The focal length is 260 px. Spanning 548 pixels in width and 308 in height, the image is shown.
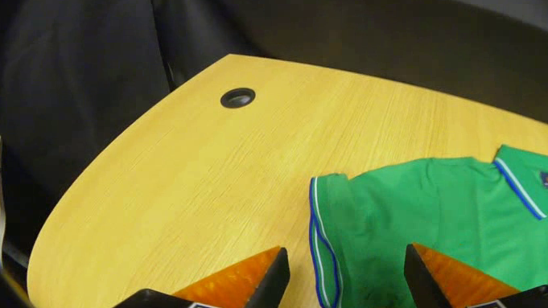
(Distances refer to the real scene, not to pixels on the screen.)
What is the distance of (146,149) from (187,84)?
16.6cm

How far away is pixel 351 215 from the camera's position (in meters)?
0.205

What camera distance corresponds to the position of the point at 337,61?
36.9cm

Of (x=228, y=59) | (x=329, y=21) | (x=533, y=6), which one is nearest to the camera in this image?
(x=533, y=6)

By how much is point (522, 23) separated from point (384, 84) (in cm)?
23.1

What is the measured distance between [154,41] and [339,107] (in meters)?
0.511

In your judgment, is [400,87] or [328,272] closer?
[328,272]

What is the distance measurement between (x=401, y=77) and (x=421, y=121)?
0.097 m

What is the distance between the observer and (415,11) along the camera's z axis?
237mm

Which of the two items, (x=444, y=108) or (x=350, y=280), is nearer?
(x=350, y=280)

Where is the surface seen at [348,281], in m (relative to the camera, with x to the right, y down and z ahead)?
(0.048, 0.107, 0.163)

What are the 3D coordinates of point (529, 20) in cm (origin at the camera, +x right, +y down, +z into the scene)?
(28.0, -18.7, 14.5)

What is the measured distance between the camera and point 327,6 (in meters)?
0.301

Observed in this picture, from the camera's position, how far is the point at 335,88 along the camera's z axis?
351 mm

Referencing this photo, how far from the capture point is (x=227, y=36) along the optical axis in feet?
1.516

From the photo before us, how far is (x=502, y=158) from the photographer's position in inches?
8.05

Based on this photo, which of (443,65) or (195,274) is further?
(443,65)

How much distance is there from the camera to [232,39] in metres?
0.460

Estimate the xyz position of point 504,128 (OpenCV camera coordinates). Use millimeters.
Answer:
(305, -39, 242)

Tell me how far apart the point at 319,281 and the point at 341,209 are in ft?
0.243

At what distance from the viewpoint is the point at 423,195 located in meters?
0.206

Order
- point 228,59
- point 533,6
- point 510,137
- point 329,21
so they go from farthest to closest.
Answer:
point 228,59
point 329,21
point 510,137
point 533,6

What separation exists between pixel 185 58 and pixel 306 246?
0.553 meters
